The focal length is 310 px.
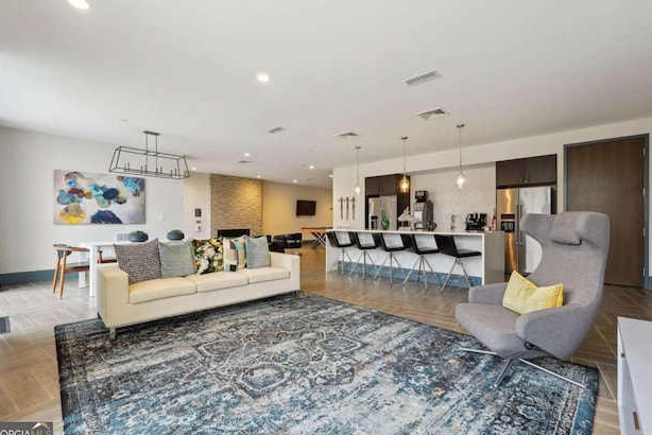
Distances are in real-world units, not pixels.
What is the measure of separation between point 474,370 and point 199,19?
10.8 ft

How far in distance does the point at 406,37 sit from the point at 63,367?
146 inches

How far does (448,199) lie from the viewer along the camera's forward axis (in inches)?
281

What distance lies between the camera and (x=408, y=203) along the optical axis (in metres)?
7.69

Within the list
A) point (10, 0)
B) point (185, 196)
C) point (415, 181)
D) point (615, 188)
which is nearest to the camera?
point (10, 0)

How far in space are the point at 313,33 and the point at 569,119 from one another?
4.17m

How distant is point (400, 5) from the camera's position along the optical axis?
2.16 m

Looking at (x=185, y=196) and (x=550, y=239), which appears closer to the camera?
(x=550, y=239)

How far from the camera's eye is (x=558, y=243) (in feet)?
8.36

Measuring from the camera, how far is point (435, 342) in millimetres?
2779

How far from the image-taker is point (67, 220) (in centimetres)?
572

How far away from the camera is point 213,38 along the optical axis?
8.39 ft

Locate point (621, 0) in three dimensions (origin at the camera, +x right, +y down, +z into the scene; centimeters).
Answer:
(201, -147, 211)

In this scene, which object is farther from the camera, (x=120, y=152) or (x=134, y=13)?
(x=120, y=152)

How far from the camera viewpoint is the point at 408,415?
5.75ft

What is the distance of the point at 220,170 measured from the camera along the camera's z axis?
9343mm

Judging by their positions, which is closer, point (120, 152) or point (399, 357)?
point (399, 357)

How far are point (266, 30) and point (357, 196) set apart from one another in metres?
5.97

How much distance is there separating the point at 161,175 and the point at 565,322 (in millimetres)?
6115

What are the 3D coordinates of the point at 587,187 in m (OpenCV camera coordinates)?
(4.28, -0.50, 5.08)

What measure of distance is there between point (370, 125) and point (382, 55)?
2036 millimetres

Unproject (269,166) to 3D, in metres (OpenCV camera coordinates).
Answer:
(-1.56, -1.41, 8.48)

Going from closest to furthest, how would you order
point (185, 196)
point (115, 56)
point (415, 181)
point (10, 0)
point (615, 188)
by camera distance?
point (10, 0)
point (115, 56)
point (615, 188)
point (415, 181)
point (185, 196)
